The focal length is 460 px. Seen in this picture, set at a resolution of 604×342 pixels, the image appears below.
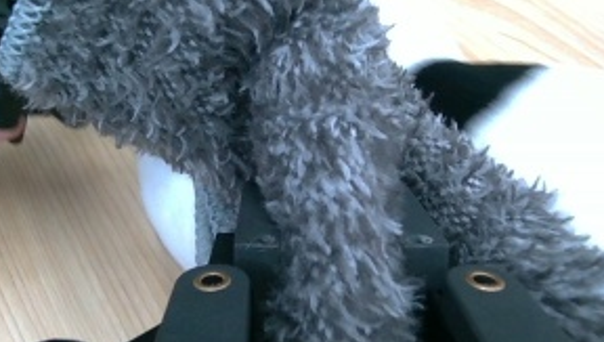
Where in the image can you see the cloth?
(313,120)

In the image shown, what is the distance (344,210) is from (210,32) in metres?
0.04

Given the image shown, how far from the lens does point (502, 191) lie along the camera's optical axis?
94mm

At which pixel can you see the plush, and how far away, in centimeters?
[598,152], 24.4 centimeters

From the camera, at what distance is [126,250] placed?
0.23 meters

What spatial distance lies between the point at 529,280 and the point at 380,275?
34 millimetres

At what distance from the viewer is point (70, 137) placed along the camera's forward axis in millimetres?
270

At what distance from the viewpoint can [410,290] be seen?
0.07 meters

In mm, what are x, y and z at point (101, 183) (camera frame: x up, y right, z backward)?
(-7, -113, -252)

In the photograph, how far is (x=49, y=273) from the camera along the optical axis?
227 mm

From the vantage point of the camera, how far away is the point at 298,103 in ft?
0.26

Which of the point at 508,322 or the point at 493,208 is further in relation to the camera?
the point at 493,208

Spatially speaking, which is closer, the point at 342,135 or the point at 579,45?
the point at 342,135

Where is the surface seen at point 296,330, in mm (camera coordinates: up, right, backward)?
(-25, -1, -71)

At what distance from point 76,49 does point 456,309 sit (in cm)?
8.2

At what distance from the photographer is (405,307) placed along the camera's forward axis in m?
0.07

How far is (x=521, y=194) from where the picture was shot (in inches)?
3.70

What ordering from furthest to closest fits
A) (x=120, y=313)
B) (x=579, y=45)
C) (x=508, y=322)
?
(x=579, y=45), (x=120, y=313), (x=508, y=322)
